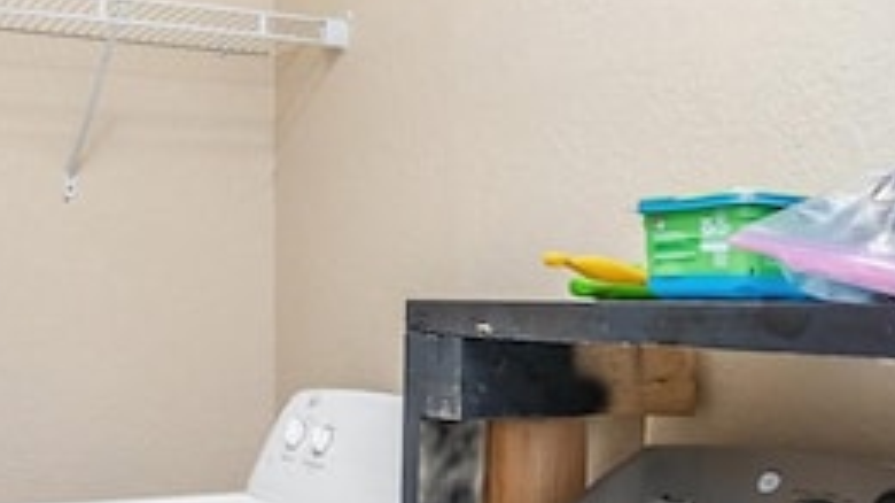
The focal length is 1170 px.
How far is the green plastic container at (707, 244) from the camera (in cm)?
98.5
